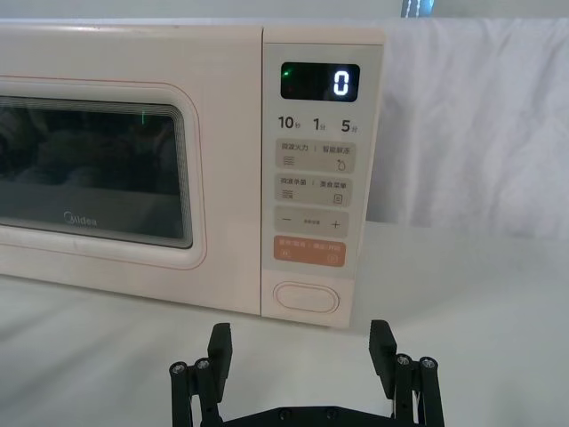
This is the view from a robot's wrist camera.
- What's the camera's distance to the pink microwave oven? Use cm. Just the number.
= 27.4
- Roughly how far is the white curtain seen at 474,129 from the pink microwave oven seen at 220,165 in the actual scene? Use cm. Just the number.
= 46.6
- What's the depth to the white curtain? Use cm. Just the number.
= 55.8
